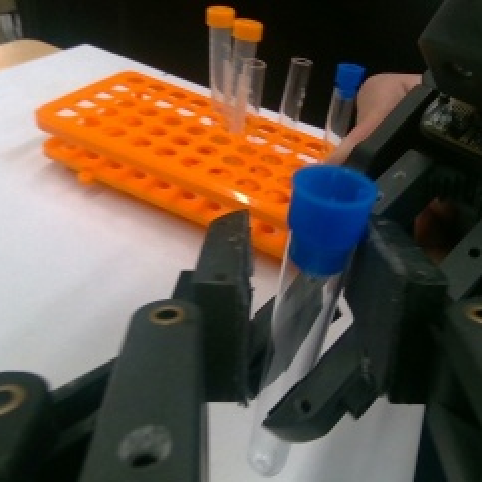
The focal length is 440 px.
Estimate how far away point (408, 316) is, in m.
0.073
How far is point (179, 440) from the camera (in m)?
0.050
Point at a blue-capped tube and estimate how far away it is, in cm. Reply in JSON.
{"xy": [350, 73], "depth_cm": 27.7}
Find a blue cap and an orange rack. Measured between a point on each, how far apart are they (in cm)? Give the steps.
Blue cap: at (318, 235), depth ~ 8.9 cm
Orange rack: at (143, 141), depth ~ 32.8 cm
Gap in the image plane ~ 12.2 cm
Depth gap = 32.8 - 8.9 = 23.9 cm
Straight-line distance = sqrt(gap in the image plane**2 + depth gap**2) = sqrt(12.2**2 + 23.9**2) = 26.8 cm
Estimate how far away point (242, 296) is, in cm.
8.0
